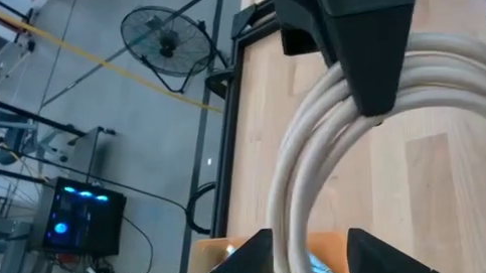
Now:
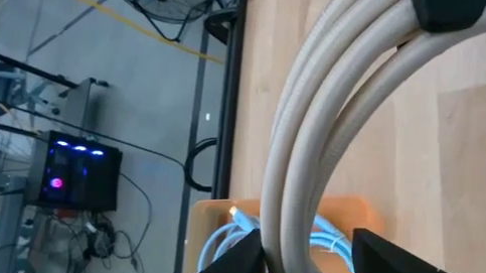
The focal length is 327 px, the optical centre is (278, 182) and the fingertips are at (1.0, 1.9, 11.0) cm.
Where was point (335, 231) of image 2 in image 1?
[321, 264]
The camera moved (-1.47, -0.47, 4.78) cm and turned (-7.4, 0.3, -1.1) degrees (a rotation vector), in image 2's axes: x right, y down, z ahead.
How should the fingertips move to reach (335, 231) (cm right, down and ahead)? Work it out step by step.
Match in image 1: (321, 264)
Lens distortion: small
Without the rotation = (321, 264) rotated by (7.4, -0.3, 1.1) degrees = (317, 221)
Disparity in x = 317 − 335 = -18 px
Pixels from centre = 317 − 278 = 39 px
Depth = (focal length × move right − pixels from centre × move ahead) / disparity = (327 × (-1.47) − 39 × 4.78) / (-18) = (-480.69 − 186.42) / (-18) = -667.11 / (-18) = 37.1 cm
Right of the camera = (x − centre x) × depth / focal length = (335 − 278) × 37.1 / 327 = 6.5 cm
Down from the camera = (y − centre y) × depth / focal length = (231 − 182) × 37.1 / 327 = 5.6 cm
Offset = (right, down, depth) − fingertips = (6.5, 5.6, 37.1) − (1.0, 1.9, 11.0) = (5.5, 3.7, 26.1) cm
Is that point where the fingertips would close? no
